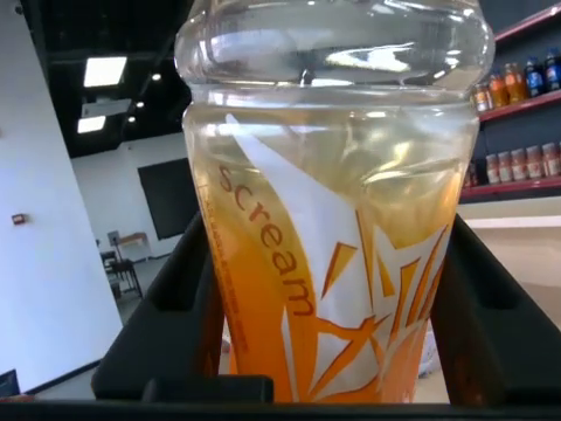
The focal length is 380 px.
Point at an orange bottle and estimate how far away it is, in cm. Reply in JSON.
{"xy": [498, 88], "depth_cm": 208.0}
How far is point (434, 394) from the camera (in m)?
0.540
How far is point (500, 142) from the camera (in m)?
2.306
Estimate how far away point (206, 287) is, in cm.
8.6
